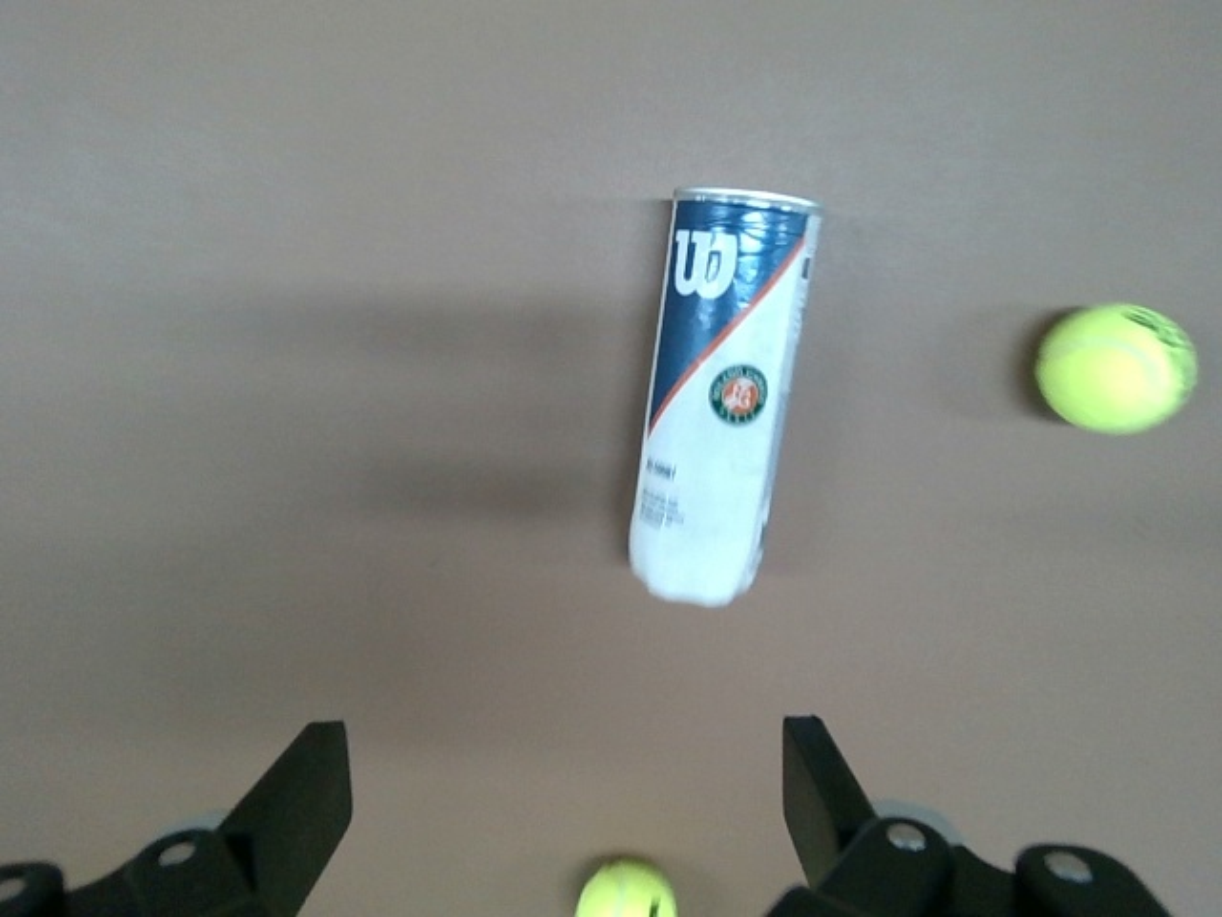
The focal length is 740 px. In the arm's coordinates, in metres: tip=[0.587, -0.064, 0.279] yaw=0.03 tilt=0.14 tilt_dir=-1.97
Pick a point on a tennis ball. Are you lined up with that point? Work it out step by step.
Tennis ball: pixel (1114, 363)
Going straight down, the gripper lands at: (620, 446)
Offset right in the picture ≈ 0.245 m
Offset up in the picture ≈ 0.053 m
Picture right, in the arm's axes = (cos(yaw), sin(yaw)) = (cos(0.03), sin(0.03)) = (1.000, 0.030)
Picture up, in the arm's axes = (-sin(yaw), cos(yaw)) = (-0.030, 1.000)
Move = offset right * picture right + offset up * picture up = 0.245 * (1.000, 0.030) + 0.053 * (-0.030, 1.000) = (0.243, 0.060) m
Goal = tip + move = (0.587, -0.064) + (0.243, 0.060) = (0.830, -0.004) m
Length of the move = sqrt(0.243^2 + 0.060^2) = 0.250 m
Lined up (within 0.02 m)? 0.250 >= 0.02, so no
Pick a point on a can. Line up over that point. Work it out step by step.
Can: pixel (739, 258)
Going straight down, the gripper lands at: (620, 446)
Offset right in the picture ≈ 0.058 m
Offset up in the picture ≈ 0.104 m
Picture right, in the arm's axes = (cos(yaw), sin(yaw)) = (cos(0.03), sin(0.03)) = (1.000, 0.030)
Picture up, in the arm's axes = (-sin(yaw), cos(yaw)) = (-0.030, 1.000)
Move = offset right * picture right + offset up * picture up = 0.058 * (1.000, 0.030) + 0.104 * (-0.030, 1.000) = (0.055, 0.106) m
Goal = tip + move = (0.587, -0.064) + (0.055, 0.106) = (0.642, 0.042) m
Length of the move = sqrt(0.055^2 + 0.106^2) = 0.119 m
Already lined up (within 0.02 m)? 0.119 >= 0.02, so no
